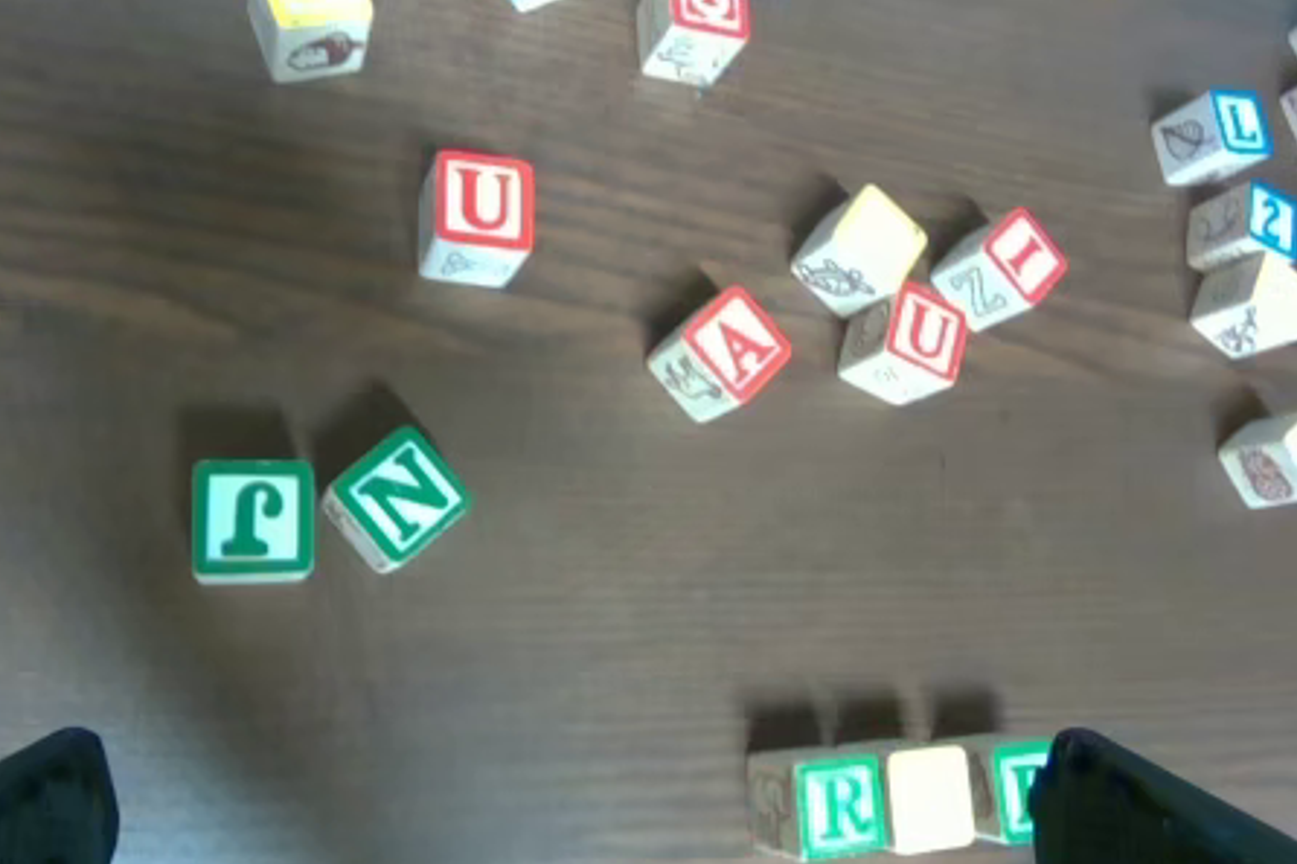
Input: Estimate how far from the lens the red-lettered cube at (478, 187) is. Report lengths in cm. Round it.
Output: 29 cm
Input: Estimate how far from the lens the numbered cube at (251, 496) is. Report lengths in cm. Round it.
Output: 25 cm
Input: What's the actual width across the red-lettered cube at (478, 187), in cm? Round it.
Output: 3 cm
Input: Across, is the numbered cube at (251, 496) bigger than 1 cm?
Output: Yes
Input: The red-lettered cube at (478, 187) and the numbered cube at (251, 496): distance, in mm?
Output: 114 mm
